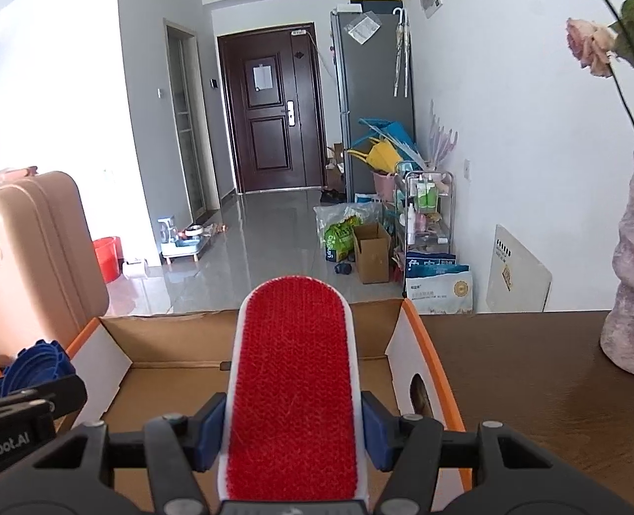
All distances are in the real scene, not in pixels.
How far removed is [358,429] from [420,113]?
8.640ft

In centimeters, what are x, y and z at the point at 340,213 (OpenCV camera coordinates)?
(16.7, -31.4, 261.0)

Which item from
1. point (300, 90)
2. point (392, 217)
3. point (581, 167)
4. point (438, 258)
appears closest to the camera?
point (581, 167)

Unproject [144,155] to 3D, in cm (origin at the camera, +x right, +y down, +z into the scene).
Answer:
(-125.3, -79.8, 246.2)

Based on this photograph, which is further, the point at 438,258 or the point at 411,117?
the point at 411,117

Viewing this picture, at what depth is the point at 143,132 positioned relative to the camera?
244.1cm

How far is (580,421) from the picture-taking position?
9.91 inches

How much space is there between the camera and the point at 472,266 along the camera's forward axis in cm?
152.9

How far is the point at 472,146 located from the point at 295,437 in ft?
5.315

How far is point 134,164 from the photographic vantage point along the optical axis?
7.715 ft

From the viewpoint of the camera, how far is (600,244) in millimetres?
645

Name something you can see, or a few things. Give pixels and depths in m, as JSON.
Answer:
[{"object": "dark wood table", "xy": [565, 402], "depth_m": 0.276}]

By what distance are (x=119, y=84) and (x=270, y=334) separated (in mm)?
2692

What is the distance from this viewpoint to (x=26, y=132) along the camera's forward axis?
7.201 ft

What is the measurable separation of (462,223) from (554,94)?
94.0cm

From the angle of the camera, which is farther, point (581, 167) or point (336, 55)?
point (336, 55)

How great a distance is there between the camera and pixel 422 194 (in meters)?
1.661

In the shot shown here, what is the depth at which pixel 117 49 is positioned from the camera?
2001 millimetres
